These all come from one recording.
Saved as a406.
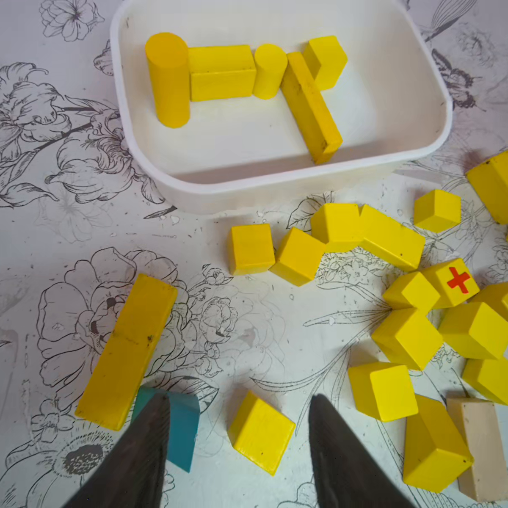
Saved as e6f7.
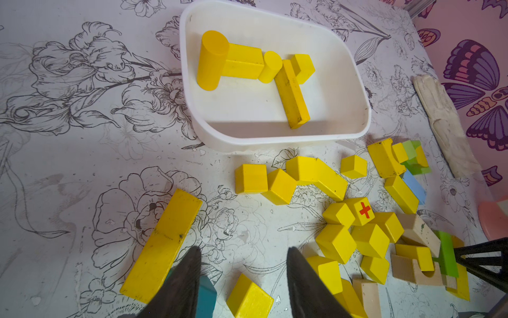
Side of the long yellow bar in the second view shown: left.
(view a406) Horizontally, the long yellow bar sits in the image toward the left.
